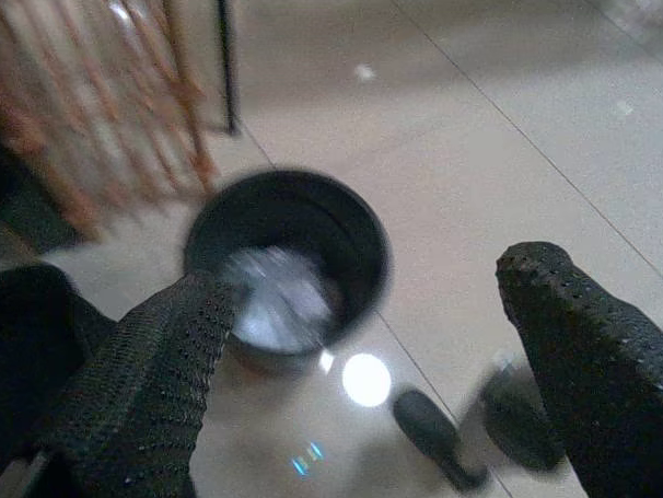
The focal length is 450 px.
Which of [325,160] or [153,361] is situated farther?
[325,160]

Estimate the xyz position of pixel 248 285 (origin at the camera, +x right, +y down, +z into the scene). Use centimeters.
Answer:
(-12.4, 5.4, 67.0)

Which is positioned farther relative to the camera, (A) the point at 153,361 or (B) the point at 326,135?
(B) the point at 326,135

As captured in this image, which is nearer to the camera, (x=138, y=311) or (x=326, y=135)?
(x=138, y=311)

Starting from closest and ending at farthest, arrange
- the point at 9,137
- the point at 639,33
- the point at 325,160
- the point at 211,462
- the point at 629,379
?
the point at 629,379, the point at 9,137, the point at 211,462, the point at 325,160, the point at 639,33

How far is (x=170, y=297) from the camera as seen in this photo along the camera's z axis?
83 mm

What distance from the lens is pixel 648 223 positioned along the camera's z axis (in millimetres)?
912

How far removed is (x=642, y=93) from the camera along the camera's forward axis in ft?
3.47

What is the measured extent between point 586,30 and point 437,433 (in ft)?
3.52

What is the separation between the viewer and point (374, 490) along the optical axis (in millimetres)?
646

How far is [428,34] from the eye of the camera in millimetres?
1059

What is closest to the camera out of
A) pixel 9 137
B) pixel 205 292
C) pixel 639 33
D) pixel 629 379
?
pixel 629 379

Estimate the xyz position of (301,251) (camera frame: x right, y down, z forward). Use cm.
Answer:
(-4.7, 0.3, 69.8)

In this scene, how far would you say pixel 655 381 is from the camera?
0.06 metres

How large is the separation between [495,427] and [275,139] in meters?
0.65

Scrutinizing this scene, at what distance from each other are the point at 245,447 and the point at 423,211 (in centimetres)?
50.8

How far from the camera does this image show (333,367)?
0.71 m

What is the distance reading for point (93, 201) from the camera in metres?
0.76

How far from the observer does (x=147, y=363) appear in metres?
0.07

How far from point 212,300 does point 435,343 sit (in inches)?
27.46

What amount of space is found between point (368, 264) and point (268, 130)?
41.4 cm

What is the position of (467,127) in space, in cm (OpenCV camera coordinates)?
(28.9, -25.8, 94.6)

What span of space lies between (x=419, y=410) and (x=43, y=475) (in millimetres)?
673
